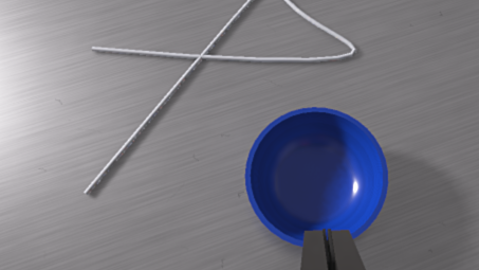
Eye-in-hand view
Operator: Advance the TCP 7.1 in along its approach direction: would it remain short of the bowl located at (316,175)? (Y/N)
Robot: N.
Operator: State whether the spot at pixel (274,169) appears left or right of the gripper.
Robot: Easy: left.
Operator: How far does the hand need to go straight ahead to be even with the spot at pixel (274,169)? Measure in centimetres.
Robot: Something like 10.5 cm.
